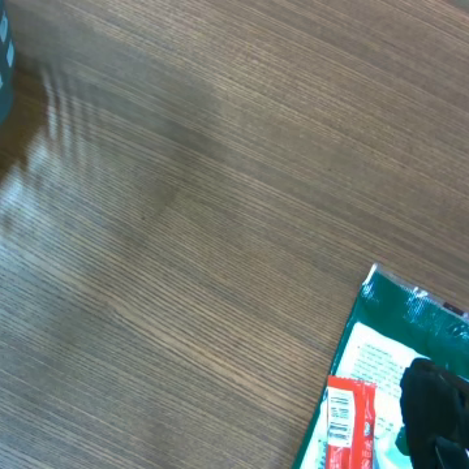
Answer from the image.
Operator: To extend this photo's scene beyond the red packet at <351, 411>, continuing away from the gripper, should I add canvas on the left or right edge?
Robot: Right.
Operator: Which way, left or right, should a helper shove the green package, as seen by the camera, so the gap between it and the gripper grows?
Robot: Right.
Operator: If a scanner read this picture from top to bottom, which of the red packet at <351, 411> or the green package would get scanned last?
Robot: The red packet.
